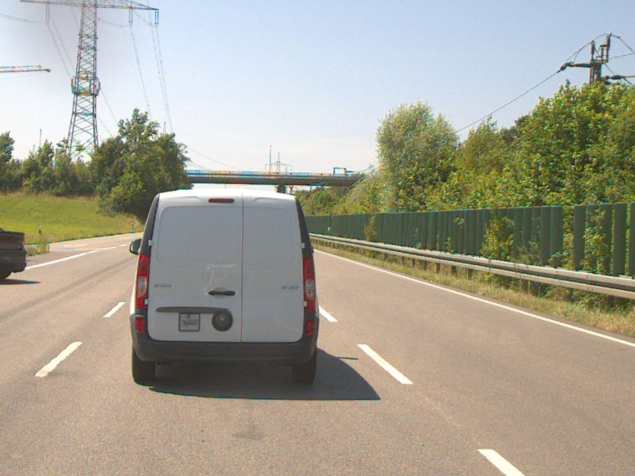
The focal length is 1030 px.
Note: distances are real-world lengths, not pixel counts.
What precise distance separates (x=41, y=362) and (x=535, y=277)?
13374 mm

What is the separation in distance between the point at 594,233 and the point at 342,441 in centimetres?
1307

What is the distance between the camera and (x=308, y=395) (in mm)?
9131

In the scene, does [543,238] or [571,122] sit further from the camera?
[571,122]

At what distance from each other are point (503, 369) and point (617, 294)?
8.14 metres

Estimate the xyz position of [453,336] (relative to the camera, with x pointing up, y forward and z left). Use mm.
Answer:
(-1270, 14304, -1857)

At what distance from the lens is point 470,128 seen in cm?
4387

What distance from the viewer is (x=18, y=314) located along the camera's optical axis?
15700 mm

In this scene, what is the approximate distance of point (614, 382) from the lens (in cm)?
1043

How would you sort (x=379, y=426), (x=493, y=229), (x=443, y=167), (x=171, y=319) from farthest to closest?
(x=443, y=167), (x=493, y=229), (x=171, y=319), (x=379, y=426)

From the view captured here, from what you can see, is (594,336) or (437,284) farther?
(437,284)

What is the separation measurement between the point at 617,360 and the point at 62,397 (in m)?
6.47

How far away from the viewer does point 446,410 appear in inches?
338

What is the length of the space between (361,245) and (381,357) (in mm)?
35760

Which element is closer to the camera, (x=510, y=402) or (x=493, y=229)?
(x=510, y=402)

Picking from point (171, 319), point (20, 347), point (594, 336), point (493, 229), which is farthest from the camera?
point (493, 229)

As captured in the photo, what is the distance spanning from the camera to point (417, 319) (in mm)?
16812

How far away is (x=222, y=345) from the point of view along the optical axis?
907 cm

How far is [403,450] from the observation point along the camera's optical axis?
7.05 m

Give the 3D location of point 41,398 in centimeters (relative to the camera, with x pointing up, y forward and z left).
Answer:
(-128, 854, 230)

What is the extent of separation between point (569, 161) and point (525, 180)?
3647 millimetres

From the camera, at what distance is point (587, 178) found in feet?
86.7

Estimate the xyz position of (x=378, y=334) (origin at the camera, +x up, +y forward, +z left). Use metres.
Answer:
(-1.25, 14.20, -0.82)
